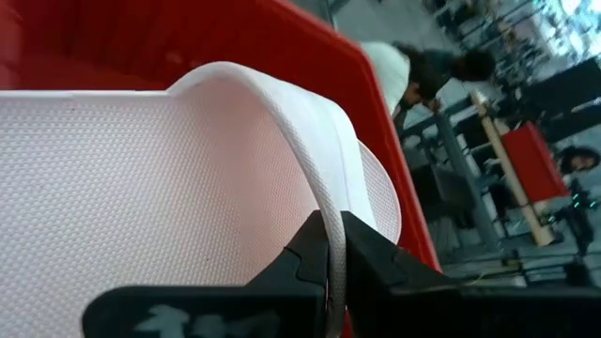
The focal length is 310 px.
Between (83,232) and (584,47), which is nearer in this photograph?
(83,232)

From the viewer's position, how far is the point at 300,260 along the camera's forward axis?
0.068 metres

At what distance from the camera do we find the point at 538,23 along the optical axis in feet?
14.302

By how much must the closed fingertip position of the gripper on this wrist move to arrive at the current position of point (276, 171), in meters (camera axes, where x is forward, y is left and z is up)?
(0.033, 0.022, 0.018)

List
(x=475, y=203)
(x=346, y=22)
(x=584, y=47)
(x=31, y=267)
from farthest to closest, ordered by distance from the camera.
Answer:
(x=584, y=47)
(x=346, y=22)
(x=475, y=203)
(x=31, y=267)

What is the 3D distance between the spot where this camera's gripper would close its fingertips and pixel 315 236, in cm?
2.8

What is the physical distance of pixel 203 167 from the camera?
0.138m

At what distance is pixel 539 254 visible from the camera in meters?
2.285

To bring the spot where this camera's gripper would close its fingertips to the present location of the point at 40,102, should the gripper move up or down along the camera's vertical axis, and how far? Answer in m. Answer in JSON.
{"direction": "up", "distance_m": 0.043}

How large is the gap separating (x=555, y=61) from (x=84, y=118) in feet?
18.542

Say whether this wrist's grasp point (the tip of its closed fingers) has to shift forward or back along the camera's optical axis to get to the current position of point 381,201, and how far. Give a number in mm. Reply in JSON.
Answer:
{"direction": "forward", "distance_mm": 59}

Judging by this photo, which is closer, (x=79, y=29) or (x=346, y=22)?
(x=79, y=29)

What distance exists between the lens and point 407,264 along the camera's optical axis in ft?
0.218

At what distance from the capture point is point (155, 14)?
0.312 m

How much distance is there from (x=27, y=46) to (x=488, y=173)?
2.766 m

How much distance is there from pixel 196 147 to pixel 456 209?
2191 mm

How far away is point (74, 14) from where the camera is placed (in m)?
0.291

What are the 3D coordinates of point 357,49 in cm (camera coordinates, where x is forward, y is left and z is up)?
(45.0, -8.2, 18.0)

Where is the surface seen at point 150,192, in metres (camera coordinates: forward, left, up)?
(0.127, 0.064, -0.009)

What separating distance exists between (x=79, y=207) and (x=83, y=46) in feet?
0.990

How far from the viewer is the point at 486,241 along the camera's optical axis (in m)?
2.272

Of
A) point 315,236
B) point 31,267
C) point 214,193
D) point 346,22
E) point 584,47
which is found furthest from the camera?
point 584,47

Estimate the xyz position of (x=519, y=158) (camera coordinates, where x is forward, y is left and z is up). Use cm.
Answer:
(207.7, -150.1, 8.5)

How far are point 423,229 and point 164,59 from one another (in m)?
0.395

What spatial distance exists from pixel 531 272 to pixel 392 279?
2.964 metres

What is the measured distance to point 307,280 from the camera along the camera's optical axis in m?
0.060

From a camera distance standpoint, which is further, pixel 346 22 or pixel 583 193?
pixel 346 22
